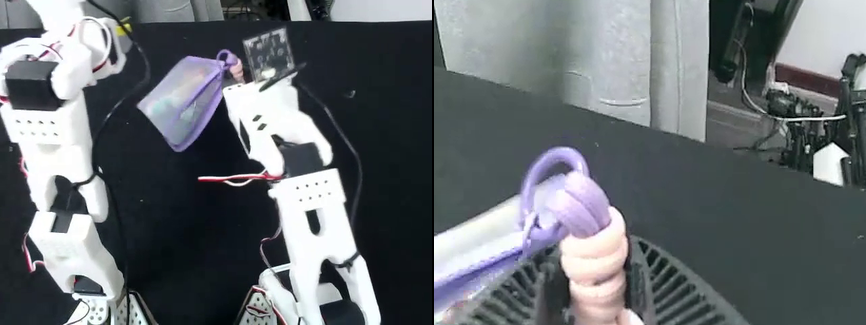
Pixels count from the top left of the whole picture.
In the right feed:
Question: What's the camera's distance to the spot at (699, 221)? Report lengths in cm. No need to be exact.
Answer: 38 cm.

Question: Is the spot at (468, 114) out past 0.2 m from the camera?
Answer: Yes.

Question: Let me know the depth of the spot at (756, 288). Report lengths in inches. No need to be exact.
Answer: 14 in.

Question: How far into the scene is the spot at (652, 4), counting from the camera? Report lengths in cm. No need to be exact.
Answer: 51 cm.

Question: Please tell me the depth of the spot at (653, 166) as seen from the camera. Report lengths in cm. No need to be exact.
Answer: 41 cm.

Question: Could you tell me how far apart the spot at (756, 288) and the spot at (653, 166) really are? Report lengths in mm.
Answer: 129 mm.

